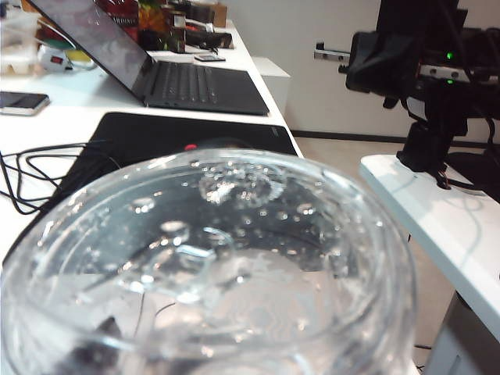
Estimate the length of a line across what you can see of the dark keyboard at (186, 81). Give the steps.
True size ≈ 11.1 cm
Edges: (159, 80), (215, 84)
Size in pixels = √((215 - 159)² + (84 - 80)²) = 56 px
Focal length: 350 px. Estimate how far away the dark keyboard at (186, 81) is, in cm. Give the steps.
Depth = focal length · true size / size in pixels = 350 · 11.1 / 56 = 69.4 cm
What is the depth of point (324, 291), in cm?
26.5
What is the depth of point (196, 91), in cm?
67.2
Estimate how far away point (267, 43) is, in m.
2.065
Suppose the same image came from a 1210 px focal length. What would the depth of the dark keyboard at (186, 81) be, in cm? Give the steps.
Depth = focal length · true size / size in pixels = 1210 · 11.1 / 56 = 239.8 cm
